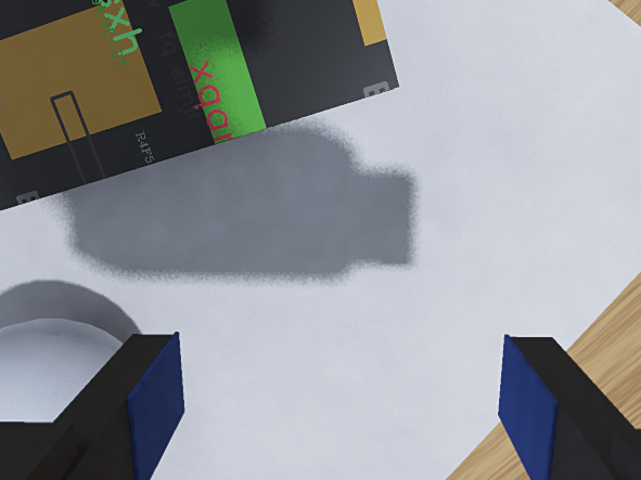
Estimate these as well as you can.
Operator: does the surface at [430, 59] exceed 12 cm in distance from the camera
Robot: yep
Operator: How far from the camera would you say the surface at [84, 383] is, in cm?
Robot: Roughly 17.4 cm.
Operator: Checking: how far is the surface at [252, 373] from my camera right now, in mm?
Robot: Roughly 224 mm.
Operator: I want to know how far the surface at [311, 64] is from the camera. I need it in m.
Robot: 0.161 m, roughly.
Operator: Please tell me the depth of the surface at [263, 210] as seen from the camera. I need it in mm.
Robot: Its depth is about 208 mm.
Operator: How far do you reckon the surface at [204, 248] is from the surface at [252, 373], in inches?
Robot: Roughly 2.1 in.
